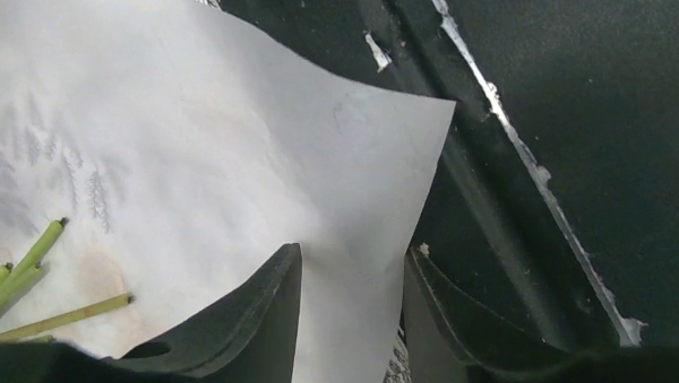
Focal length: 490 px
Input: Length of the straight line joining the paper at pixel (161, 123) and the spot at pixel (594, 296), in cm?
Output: Approximately 15.2 centimetres.
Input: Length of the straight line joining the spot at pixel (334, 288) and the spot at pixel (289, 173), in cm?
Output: Approximately 4.0 centimetres.
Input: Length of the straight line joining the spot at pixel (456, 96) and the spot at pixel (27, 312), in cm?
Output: Approximately 22.3 centimetres.
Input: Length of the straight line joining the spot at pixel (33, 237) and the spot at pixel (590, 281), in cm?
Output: Approximately 22.7 centimetres.
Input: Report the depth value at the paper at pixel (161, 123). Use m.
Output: Approximately 0.180 metres.
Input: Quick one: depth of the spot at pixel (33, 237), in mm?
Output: Approximately 223 millimetres.
